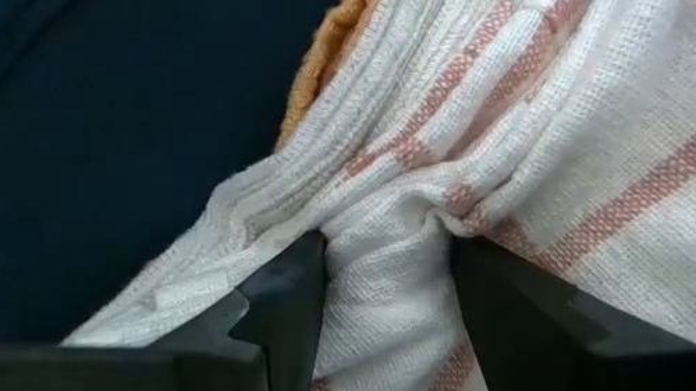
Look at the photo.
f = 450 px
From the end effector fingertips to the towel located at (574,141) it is 1.9 in.
